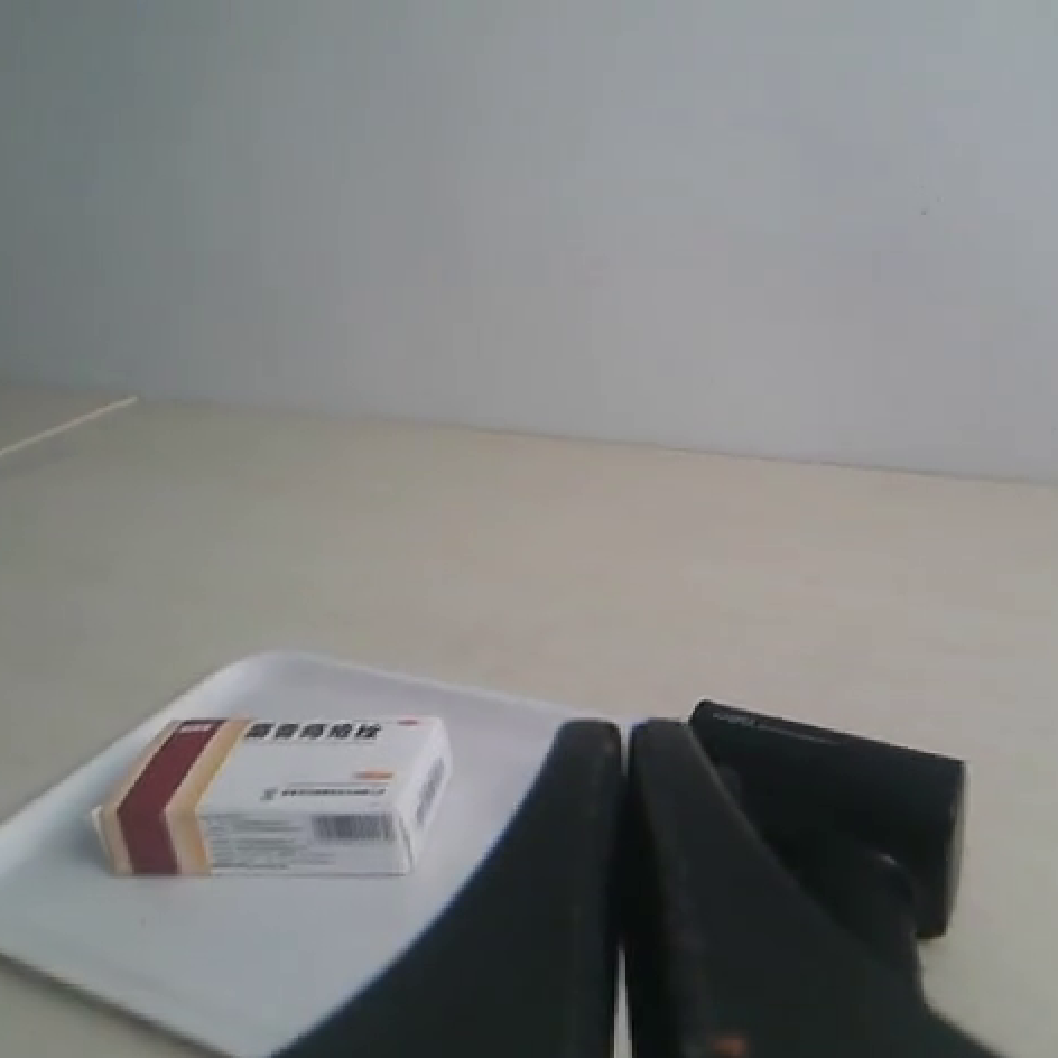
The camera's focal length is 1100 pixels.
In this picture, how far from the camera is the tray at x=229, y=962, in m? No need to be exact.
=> That's 0.40m.
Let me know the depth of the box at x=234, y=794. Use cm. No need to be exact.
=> About 43cm from the camera.
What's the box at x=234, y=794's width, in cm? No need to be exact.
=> I'd say 6cm.
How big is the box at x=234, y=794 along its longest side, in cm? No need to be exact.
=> I'd put the box at x=234, y=794 at 13cm.
